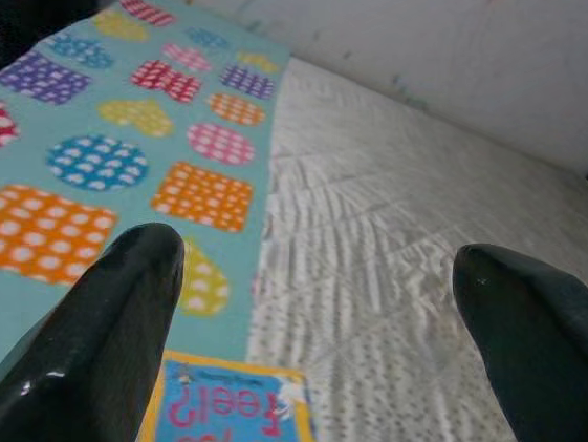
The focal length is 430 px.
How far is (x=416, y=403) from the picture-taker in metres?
0.490

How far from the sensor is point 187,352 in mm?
429

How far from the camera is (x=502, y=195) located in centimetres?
113.5

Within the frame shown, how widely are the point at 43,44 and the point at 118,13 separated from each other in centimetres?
29.0

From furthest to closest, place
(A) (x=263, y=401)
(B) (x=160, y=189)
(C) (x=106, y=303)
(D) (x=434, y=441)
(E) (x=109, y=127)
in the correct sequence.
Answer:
(E) (x=109, y=127) → (B) (x=160, y=189) → (D) (x=434, y=441) → (A) (x=263, y=401) → (C) (x=106, y=303)

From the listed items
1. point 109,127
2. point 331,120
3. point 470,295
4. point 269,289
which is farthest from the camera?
point 331,120

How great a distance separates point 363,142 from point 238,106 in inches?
12.49

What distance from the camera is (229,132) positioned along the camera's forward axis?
0.816 metres

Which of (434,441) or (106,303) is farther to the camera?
(434,441)

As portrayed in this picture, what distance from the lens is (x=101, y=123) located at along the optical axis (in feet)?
2.224

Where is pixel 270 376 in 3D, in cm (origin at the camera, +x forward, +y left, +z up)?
(43.9, 2.4, -16.2)

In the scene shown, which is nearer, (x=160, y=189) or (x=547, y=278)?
(x=547, y=278)

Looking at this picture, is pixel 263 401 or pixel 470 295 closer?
pixel 470 295

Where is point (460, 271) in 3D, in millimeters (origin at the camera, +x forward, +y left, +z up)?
(98, -39, -12)

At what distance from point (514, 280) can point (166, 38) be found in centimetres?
110.7

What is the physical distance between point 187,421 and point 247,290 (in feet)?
0.616

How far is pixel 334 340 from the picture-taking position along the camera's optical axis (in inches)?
20.45

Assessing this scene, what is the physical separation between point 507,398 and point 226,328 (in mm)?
418

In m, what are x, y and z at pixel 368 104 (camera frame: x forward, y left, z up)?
(1.282, -0.224, 0.349)

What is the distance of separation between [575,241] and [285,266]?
0.894 m

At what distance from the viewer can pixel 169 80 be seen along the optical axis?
0.877m

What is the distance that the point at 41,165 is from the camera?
1.823ft

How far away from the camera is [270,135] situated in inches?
34.42
